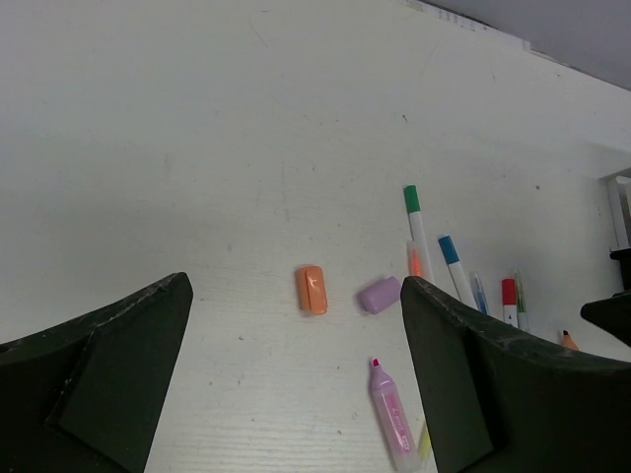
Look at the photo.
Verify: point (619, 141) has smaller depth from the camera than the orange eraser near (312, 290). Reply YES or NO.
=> NO
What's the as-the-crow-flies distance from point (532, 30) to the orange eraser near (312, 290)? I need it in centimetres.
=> I get 53.9 centimeters.
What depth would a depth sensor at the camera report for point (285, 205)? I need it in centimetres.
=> About 37.8 centimeters.
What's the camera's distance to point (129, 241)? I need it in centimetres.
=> Close to 32.3 centimeters.
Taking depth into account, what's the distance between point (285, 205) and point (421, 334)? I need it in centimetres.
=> 26.8 centimeters
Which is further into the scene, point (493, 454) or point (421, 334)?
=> Probably point (421, 334).
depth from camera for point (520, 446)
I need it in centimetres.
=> It's 6.9 centimeters away.
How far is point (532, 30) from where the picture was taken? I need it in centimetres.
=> It's about 57.4 centimeters away.
